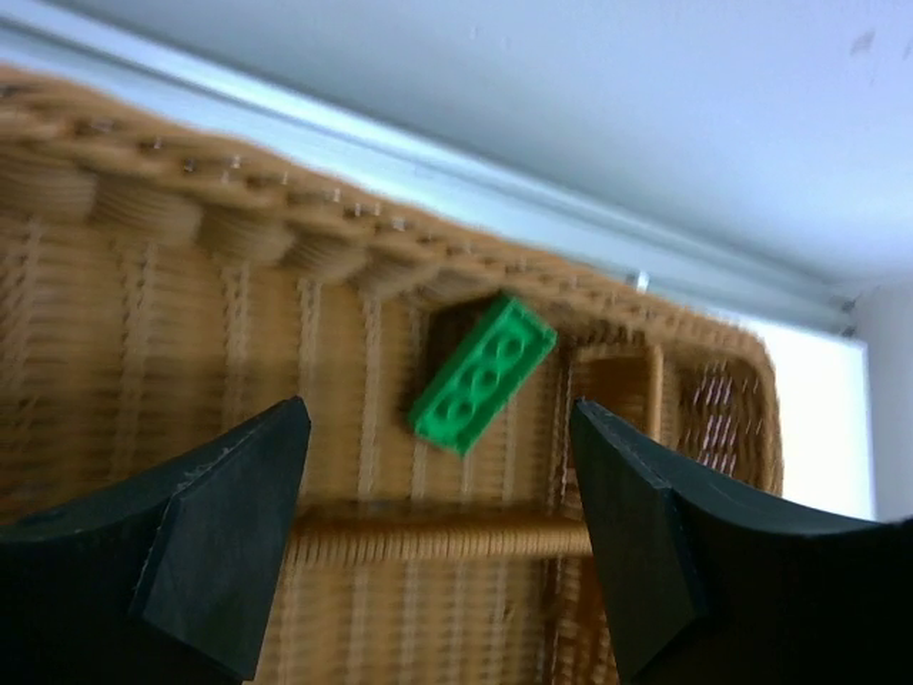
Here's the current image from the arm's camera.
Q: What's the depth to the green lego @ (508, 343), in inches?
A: Estimated at 8.7 in.
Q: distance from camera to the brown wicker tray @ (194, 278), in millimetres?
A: The camera is 179 mm from the brown wicker tray @ (194, 278).
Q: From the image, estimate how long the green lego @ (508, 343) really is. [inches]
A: I'd guess 2.6 in.
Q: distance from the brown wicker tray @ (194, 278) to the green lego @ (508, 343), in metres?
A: approx 0.115 m
